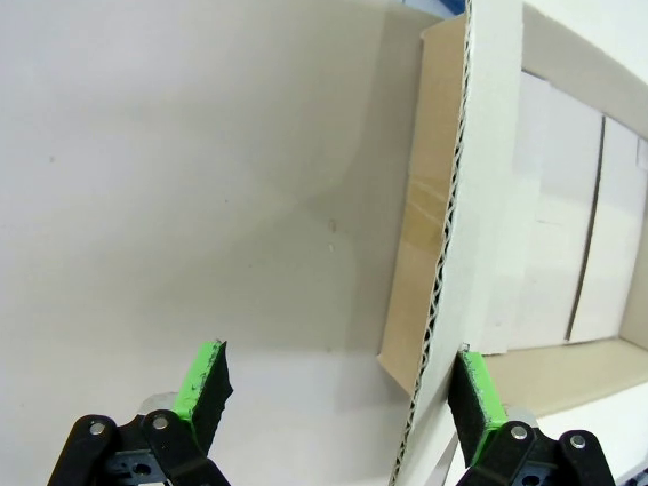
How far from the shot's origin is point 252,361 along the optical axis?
284 millimetres

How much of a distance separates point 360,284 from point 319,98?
0.132 metres

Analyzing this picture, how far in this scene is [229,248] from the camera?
10.43 inches

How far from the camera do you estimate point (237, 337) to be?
0.277m

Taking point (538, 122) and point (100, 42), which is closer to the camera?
point (100, 42)

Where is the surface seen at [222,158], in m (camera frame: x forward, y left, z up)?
(0.254, 0.064, 0.054)

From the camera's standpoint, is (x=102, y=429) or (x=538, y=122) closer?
(x=102, y=429)

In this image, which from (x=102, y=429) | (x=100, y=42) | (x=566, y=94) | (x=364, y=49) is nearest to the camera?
(x=102, y=429)

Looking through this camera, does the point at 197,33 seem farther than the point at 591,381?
No

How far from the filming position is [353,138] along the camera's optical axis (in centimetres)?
27.7

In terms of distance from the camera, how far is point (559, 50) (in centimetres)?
23.7

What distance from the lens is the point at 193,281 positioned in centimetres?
26.2

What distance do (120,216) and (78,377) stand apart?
12.1cm

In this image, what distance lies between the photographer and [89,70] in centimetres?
21.8

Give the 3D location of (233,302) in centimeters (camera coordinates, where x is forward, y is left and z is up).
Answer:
(27.2, 6.0, -4.0)

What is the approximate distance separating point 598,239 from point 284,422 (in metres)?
0.354

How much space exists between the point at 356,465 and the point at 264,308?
0.573 feet

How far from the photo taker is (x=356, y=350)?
1.007 ft

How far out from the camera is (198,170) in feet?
0.822

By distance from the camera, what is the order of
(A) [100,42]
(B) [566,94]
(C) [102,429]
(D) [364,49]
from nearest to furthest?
(C) [102,429] → (A) [100,42] → (D) [364,49] → (B) [566,94]

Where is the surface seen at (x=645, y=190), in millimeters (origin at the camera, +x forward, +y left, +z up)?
(387, -382, 65)

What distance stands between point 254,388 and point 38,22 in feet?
0.986

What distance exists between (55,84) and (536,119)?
0.361 meters
